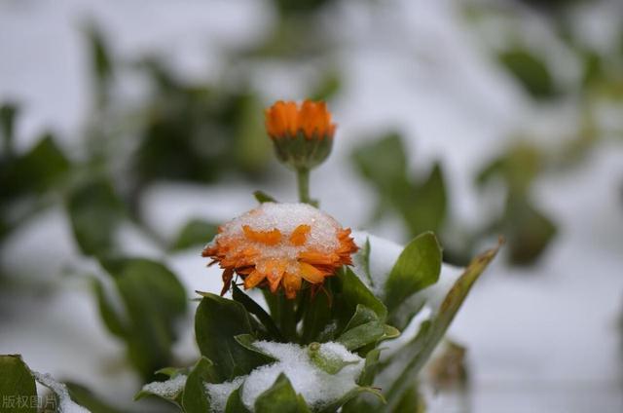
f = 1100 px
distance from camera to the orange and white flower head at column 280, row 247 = 0.360 meters
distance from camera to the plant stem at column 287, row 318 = 0.389 meters
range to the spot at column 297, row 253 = 0.357 meters
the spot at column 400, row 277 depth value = 0.411 meters
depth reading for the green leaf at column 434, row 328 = 0.414 meters
